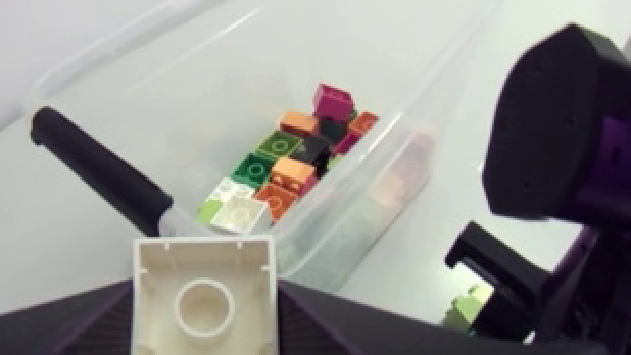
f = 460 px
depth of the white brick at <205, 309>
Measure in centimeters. Depth: 9.9 centimeters.
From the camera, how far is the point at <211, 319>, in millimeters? Approximately 99 millimeters.
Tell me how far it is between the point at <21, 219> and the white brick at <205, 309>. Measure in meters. My estimate is 0.380 meters.
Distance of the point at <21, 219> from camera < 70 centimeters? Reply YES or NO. YES
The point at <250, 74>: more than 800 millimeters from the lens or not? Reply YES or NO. NO
